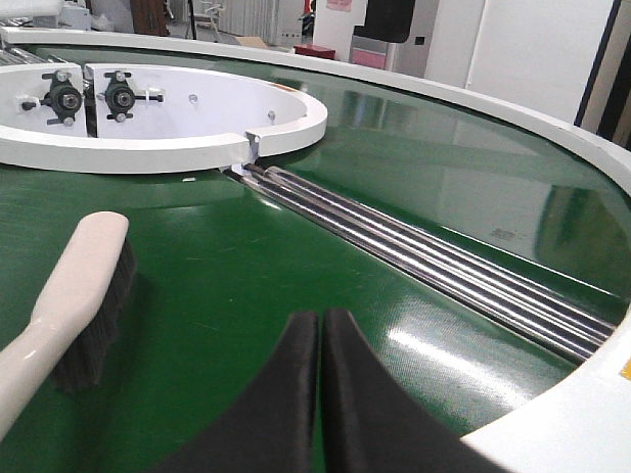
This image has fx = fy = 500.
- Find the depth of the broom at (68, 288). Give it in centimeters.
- About 31.1 cm from the camera.
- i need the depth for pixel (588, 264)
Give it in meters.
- Its depth is about 0.561 m.
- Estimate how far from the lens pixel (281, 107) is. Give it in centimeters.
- 104.5 cm from the camera.
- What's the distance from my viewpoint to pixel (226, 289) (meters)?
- Somewhere near 0.433 m.
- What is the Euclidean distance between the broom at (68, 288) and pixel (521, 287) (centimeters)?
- About 39.8 cm, straight-line.
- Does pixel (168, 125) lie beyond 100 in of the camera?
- No
